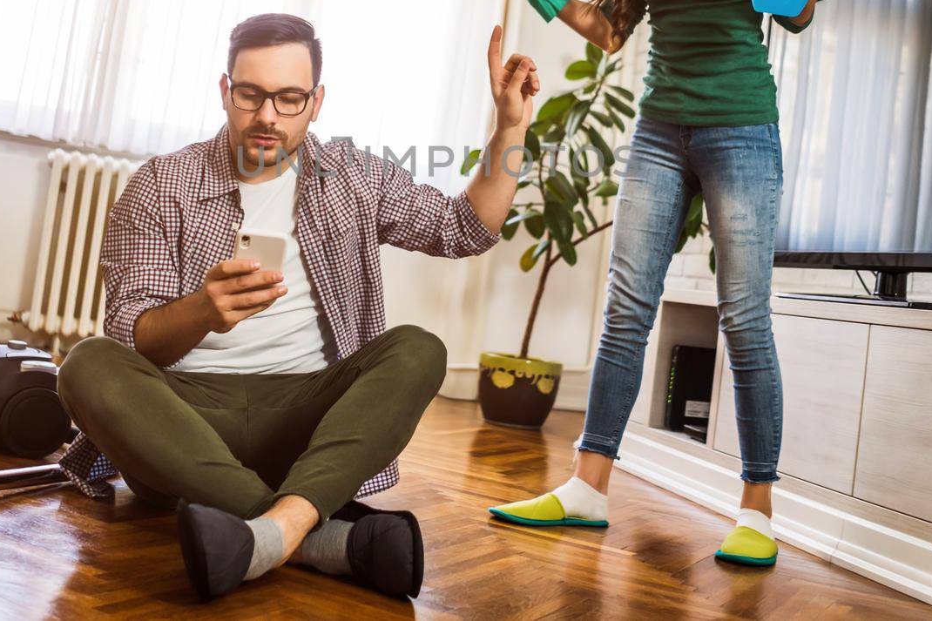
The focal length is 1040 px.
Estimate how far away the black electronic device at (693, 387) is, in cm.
266.2
